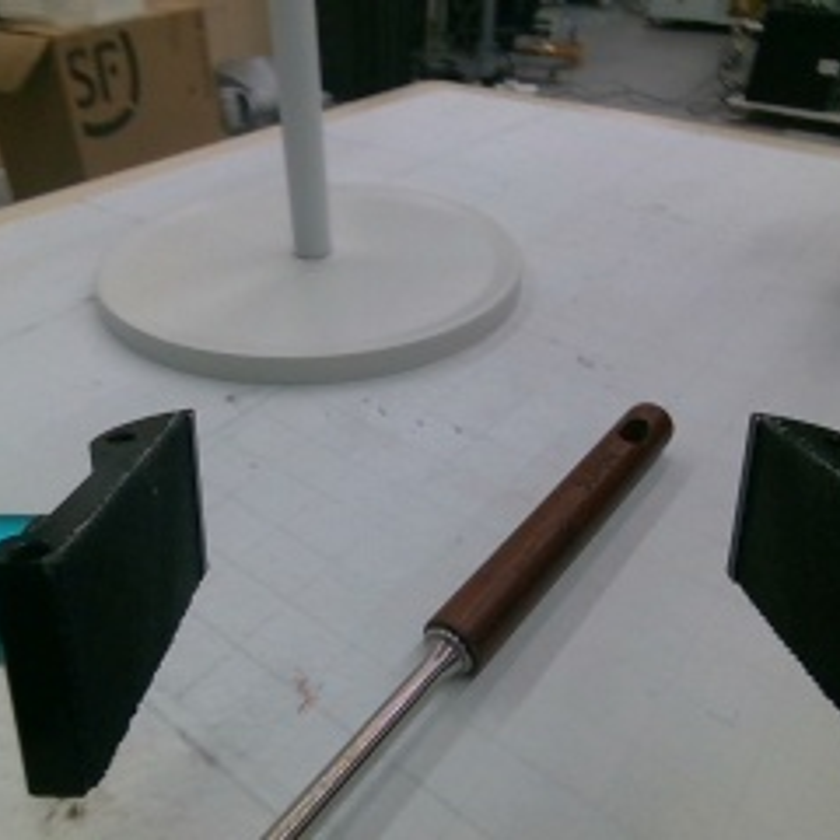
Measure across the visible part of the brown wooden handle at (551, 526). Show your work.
Real span ≈ 1.6 cm
Edges: (536, 512), (577, 550)
Span in the image = sqrt((577 - 536)^2 + (550 - 512)^2) = 56 px
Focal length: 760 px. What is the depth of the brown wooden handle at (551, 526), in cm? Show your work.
Distance from the camera = focal length * real span / span in the image = 760 * 1.6 / 56 = 21.7 cm
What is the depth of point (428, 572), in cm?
22.7
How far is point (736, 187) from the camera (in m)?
0.509
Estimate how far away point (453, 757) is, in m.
0.180
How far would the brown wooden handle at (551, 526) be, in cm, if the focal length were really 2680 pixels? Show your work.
Distance from the camera = focal length * real span / span in the image = 2680 * 1.6 / 56 = 76.6 cm
